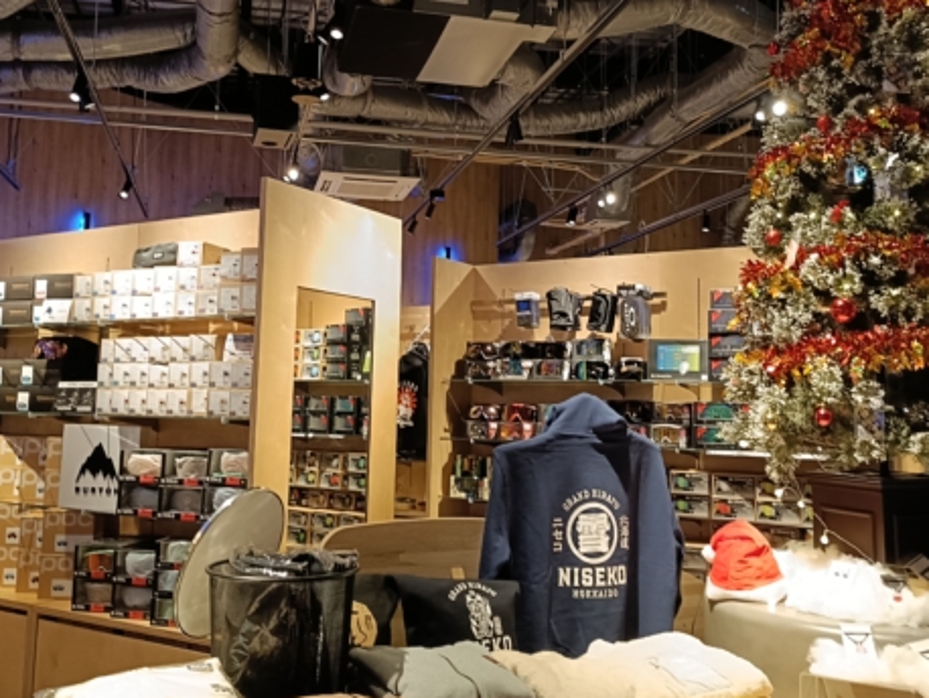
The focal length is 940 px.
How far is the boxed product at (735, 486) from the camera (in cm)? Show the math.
Endpoints: (712, 483), (756, 487)
Real span ≈ 22.5 cm
Apparent span = √((756 - 712)² + (487 - 483)²) = 44 px
Distance from the camera = focal length × real span / apparent span = 940 × 22.5 / 44 = 480.7 cm
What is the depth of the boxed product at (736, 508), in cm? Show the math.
Endpoints: (712, 507), (753, 509)
Real span ≈ 21.0 cm
Apparent span = √((753 - 712)² + (509 - 507)²) = 41 px
Distance from the camera = focal length × real span / apparent span = 940 × 21.0 / 41 = 481.5 cm
